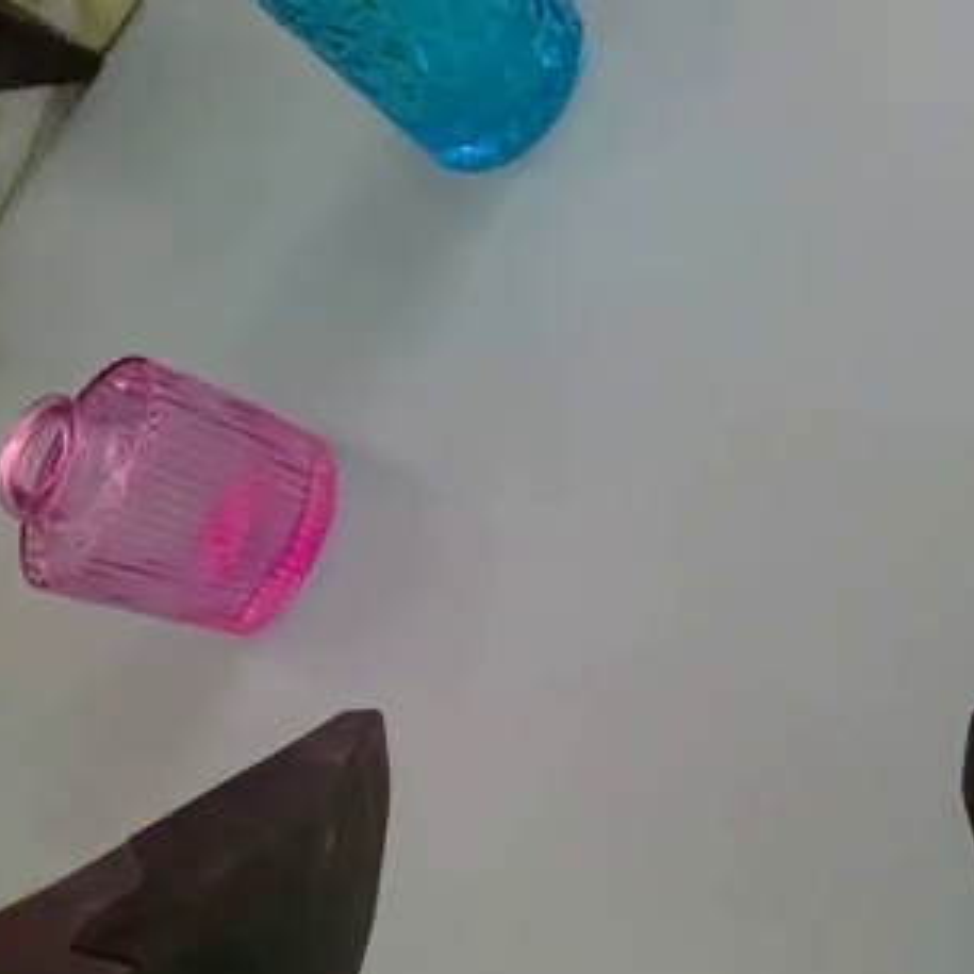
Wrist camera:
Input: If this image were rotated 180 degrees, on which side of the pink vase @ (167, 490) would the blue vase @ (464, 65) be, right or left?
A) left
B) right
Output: A
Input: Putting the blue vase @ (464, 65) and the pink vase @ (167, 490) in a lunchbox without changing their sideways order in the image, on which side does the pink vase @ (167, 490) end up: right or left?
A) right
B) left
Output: B
